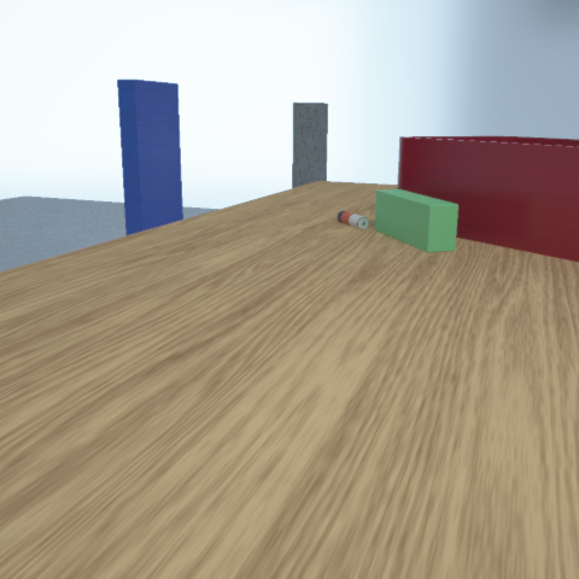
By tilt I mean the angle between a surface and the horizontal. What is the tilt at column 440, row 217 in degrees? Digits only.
90

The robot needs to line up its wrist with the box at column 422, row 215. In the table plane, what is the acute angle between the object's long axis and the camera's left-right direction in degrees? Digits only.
74

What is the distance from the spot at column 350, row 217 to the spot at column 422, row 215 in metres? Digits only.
0.135

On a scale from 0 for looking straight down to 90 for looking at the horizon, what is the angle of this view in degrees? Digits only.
75

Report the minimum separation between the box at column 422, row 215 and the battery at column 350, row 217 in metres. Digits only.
0.008

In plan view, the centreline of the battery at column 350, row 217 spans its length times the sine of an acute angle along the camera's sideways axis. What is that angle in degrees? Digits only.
22

